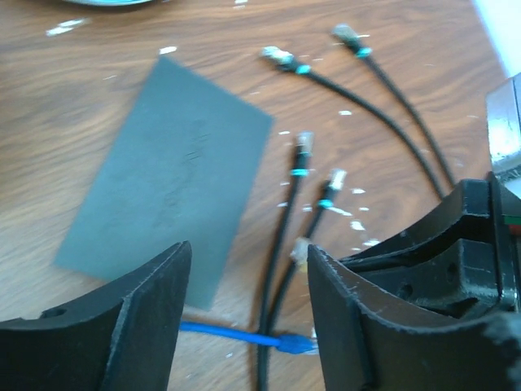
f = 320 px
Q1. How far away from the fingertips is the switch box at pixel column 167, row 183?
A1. Approximately 3.7in.

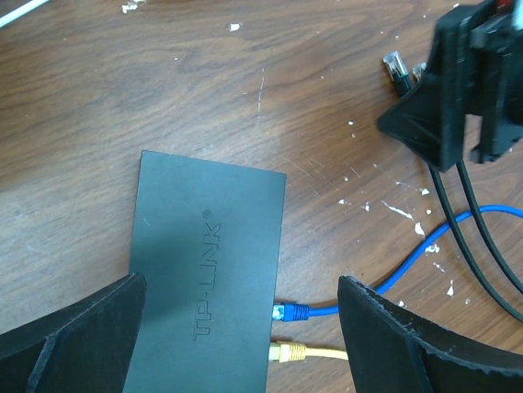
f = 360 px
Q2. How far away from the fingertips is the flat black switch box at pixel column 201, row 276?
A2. Approximately 3.6in.

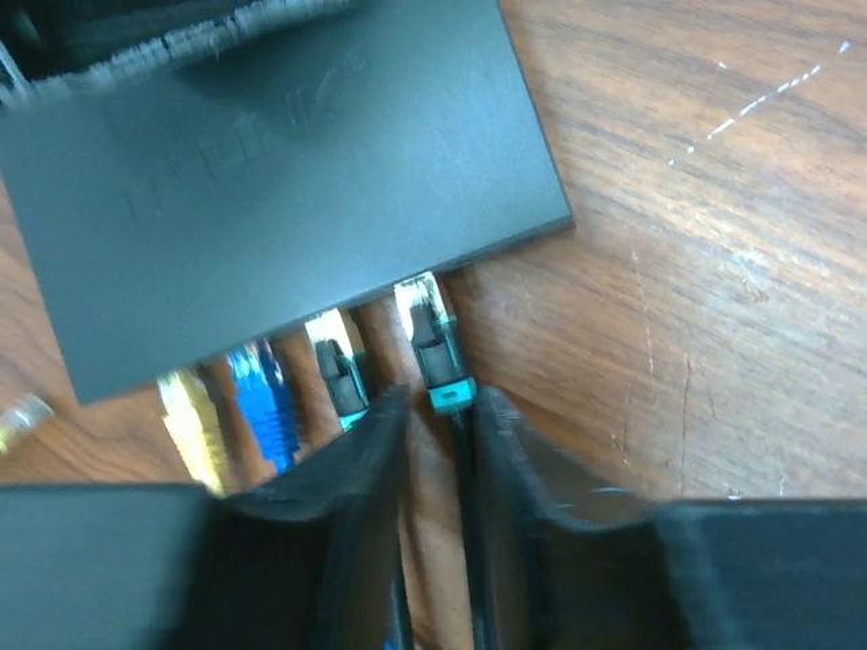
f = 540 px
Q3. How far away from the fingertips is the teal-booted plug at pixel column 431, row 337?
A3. Approximately 0.9in.

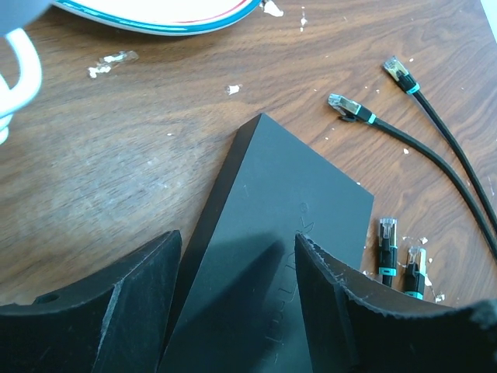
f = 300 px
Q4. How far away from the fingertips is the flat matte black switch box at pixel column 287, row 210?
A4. Approximately 1.2in.

